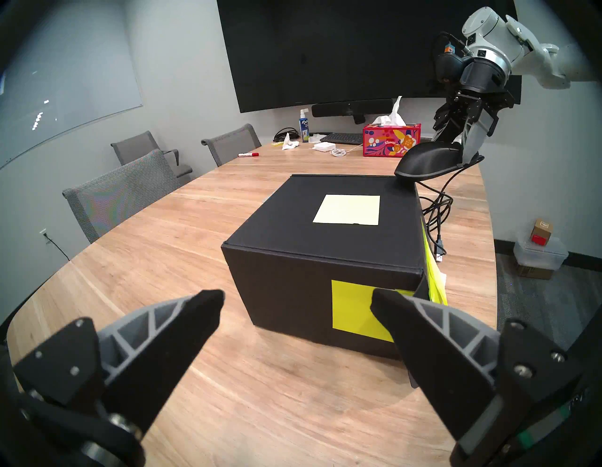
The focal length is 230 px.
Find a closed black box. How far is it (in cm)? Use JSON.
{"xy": [325, 247], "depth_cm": 23.2}
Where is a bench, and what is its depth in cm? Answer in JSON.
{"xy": [162, 260], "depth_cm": 52.0}
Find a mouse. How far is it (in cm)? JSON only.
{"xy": [427, 161], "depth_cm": 29.6}
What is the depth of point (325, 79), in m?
1.215
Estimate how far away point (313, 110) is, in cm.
131.8
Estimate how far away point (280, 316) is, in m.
0.295
